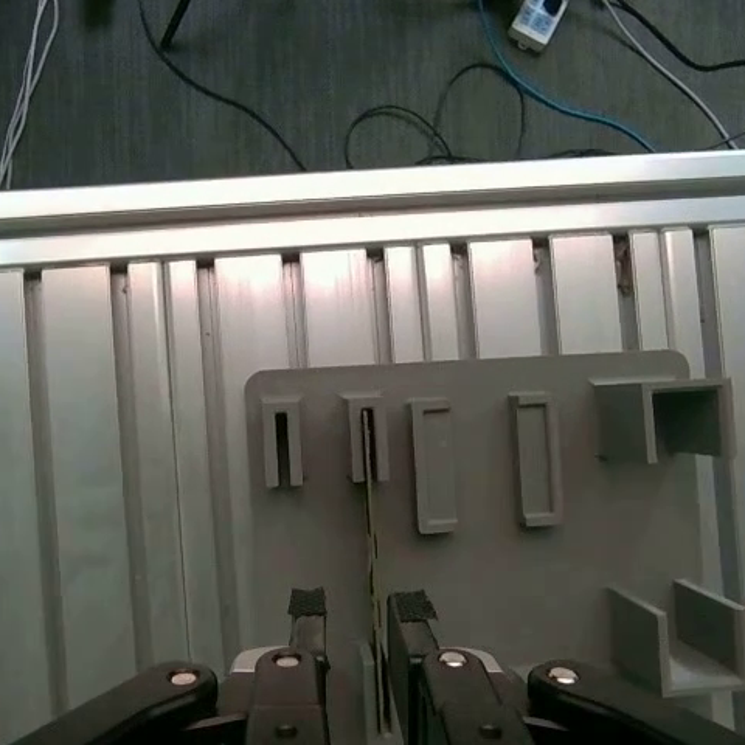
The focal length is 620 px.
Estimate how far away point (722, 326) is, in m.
0.295
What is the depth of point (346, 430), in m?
0.277
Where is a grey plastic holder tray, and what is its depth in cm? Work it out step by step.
Location: (536, 481)
Edges: (252, 539), (698, 522)
Size in the image = sqrt((698 - 252)^2 + (539 - 522)^2) = 446 px
Physical size: about 20.6 cm
Depth = focal length * physical size / size in the image = 620 * 20.6 / 446 = 28.6 cm
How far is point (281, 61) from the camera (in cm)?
114.5
